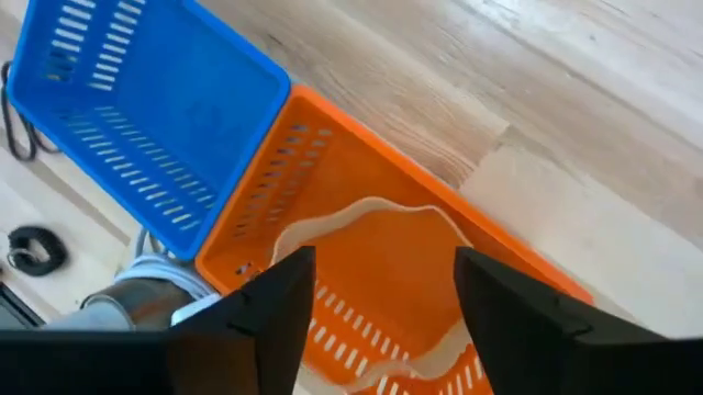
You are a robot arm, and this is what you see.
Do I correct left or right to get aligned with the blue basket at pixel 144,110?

left

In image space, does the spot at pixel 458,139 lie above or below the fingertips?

above

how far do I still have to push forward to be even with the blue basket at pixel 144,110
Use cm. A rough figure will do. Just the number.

15

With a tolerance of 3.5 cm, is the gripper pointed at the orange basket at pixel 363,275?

nope

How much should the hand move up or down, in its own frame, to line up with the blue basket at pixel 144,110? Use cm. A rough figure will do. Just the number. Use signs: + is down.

-3

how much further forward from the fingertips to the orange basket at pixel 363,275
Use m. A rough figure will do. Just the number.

0.10

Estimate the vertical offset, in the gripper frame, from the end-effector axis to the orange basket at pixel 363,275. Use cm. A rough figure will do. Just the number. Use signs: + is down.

7

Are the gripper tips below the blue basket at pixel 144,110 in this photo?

yep

